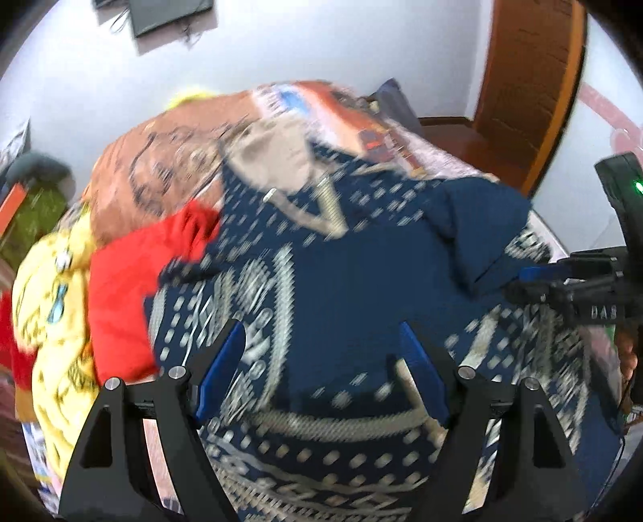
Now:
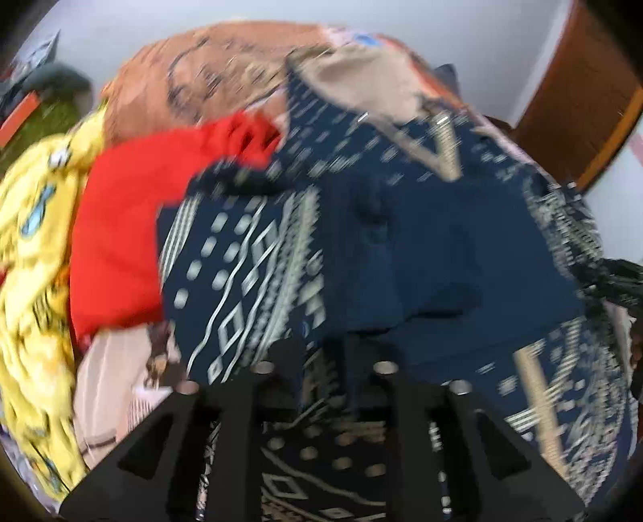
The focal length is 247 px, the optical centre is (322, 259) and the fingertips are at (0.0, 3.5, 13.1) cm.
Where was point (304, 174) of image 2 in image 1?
[225, 260]
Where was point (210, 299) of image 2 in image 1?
[180, 352]
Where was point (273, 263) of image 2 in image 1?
[213, 324]
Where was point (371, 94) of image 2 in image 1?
[274, 169]
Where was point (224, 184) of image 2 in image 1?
[178, 276]
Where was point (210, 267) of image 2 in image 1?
[178, 332]
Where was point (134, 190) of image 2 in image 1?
[125, 281]
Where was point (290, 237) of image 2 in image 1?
[220, 306]
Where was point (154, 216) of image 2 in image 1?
[142, 300]
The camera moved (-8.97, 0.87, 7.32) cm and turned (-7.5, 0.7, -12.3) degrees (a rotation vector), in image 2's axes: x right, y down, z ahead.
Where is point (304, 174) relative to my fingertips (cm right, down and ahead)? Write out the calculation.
In image 1: (225, 260)
Lens distortion: too large to triangulate
Estimated depth ≈ 17.8 cm
Right of the camera ≈ -1.3 cm
Down from the camera ≈ -6.4 cm
Offset = (right, down, depth) - fingertips = (-1.3, -6.4, 17.8) - (0.0, 3.5, 13.1) = (-1.3, -9.9, 4.7) cm
Between the fingers? no
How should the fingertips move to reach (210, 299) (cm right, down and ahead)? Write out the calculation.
In image 1: (180, 352)
Lens distortion: too large to triangulate
Estimated depth ≈ 13.9 cm
Right of the camera ≈ -6.8 cm
Down from the camera ≈ 2.5 cm
Offset = (right, down, depth) - fingertips = (-6.8, 2.5, 13.9) - (0.0, 3.5, 13.1) = (-6.8, -1.0, 0.8) cm
Between the fingers? no
